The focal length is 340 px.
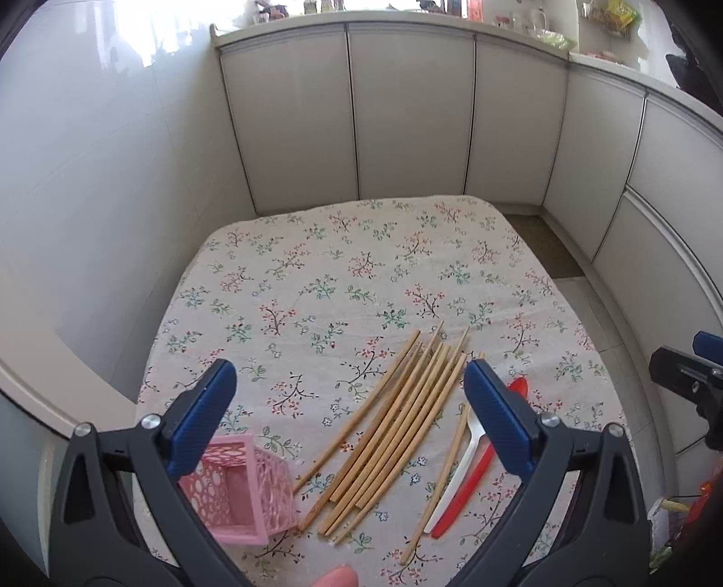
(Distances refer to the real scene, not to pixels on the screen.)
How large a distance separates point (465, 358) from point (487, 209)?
1.107 feet

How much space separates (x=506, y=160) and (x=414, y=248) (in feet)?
2.370

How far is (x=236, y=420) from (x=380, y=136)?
0.837 metres

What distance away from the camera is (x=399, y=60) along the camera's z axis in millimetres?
604

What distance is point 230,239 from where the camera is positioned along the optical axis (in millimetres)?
473

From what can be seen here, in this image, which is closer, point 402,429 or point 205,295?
point 402,429

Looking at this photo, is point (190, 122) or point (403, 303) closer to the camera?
point (403, 303)

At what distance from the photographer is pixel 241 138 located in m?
0.774

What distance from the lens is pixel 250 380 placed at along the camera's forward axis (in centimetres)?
28.3

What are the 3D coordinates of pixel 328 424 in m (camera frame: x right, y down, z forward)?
(-0.018, 0.135, 0.244)

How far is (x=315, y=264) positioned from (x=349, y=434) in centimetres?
24.9

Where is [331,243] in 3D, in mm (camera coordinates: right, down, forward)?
(-25, -64, 442)

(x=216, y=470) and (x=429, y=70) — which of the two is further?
(x=429, y=70)

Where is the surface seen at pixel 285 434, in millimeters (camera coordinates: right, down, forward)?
(-60, 146, 237)

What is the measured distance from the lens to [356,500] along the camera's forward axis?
18.7 centimetres

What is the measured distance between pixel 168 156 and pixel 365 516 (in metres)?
0.678

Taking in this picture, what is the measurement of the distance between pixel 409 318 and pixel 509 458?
0.925 ft

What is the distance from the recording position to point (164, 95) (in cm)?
39.4

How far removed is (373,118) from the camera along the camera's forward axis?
743 mm

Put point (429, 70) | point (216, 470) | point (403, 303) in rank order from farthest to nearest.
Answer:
1. point (429, 70)
2. point (403, 303)
3. point (216, 470)

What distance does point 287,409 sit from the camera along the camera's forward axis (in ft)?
0.842

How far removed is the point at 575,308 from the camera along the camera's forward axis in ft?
2.172

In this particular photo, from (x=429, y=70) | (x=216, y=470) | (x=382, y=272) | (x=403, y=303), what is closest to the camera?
(x=216, y=470)
